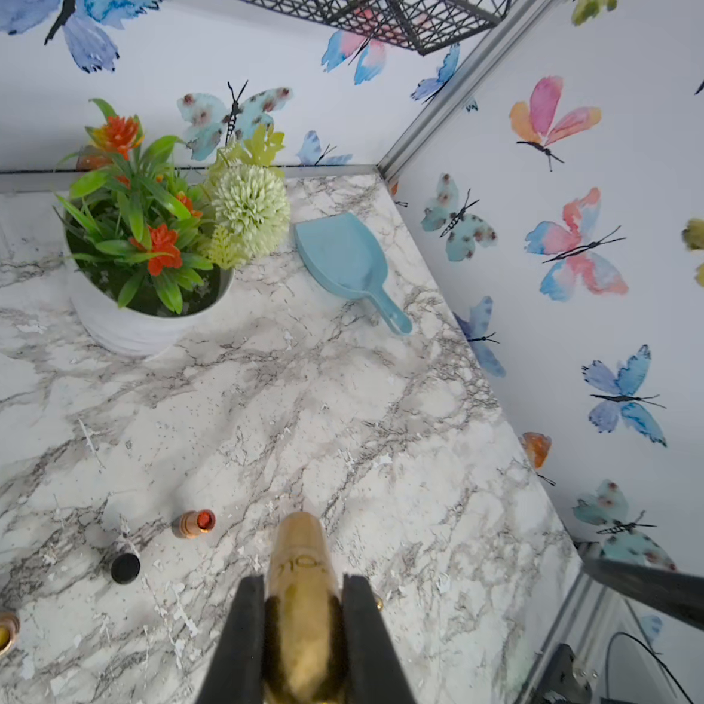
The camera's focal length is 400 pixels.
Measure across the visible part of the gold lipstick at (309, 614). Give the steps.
True span ≈ 1.4 cm
Edge pixels: (265, 614), (341, 614)
Apparent span = 341 - 265 = 76 px
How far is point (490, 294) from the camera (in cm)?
71.0
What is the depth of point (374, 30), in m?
0.46
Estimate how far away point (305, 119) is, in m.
0.55
